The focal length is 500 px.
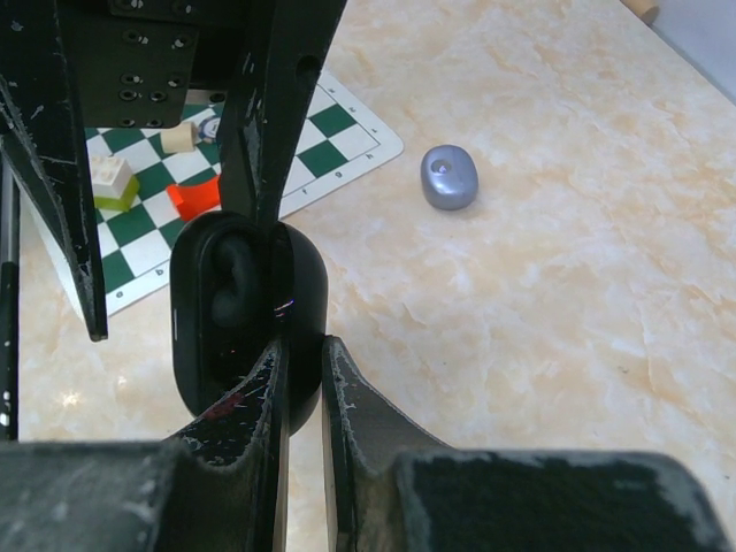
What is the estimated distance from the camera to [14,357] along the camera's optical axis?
1.213 feet

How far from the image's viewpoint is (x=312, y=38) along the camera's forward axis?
0.445ft

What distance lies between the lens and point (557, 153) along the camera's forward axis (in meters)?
0.492

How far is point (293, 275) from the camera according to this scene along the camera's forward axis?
0.142 m

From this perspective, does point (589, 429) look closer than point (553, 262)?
Yes

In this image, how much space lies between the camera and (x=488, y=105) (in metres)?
0.525

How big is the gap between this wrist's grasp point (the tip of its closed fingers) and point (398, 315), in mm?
254

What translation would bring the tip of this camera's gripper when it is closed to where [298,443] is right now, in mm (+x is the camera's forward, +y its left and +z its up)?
(199, 32, -96)

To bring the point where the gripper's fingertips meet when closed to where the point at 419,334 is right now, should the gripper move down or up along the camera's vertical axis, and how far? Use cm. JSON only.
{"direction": "down", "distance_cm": 2.4}

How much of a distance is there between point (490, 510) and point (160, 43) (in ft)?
0.517

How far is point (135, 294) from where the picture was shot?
1.306 feet

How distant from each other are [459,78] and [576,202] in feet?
0.625

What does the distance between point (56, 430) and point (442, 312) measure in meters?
0.303

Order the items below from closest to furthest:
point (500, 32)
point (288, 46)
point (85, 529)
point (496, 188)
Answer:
point (85, 529) < point (288, 46) < point (496, 188) < point (500, 32)

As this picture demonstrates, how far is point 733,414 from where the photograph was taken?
369mm

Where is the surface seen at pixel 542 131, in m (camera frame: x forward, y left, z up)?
(0.507, -0.170, 0.142)

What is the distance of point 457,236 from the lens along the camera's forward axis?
1.442ft

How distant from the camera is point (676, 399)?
0.373 metres

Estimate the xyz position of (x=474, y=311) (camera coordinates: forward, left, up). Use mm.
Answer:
(404, -83, -28)

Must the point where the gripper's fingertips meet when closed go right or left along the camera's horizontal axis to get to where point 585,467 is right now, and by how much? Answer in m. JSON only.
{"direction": "right", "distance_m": 0.032}

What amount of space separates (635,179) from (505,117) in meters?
0.134

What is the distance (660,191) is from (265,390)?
1.573ft

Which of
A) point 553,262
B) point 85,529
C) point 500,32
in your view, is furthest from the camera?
point 500,32

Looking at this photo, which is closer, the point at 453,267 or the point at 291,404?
the point at 291,404

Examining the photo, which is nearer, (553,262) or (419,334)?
(419,334)

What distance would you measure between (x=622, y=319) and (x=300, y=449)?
267 millimetres

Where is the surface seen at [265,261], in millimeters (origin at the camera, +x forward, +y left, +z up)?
(145, 31, 4)
